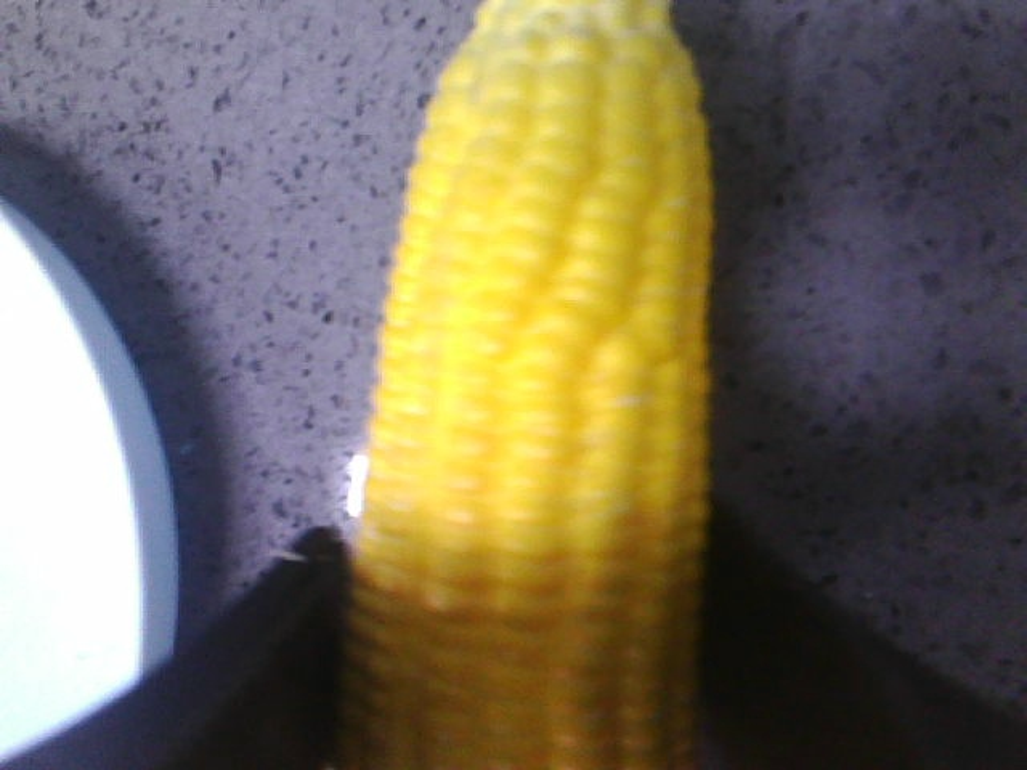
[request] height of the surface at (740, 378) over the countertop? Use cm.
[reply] 0.0
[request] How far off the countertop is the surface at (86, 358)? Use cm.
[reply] 1.7
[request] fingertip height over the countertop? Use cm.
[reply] 2.1
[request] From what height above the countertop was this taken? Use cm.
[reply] 13.3
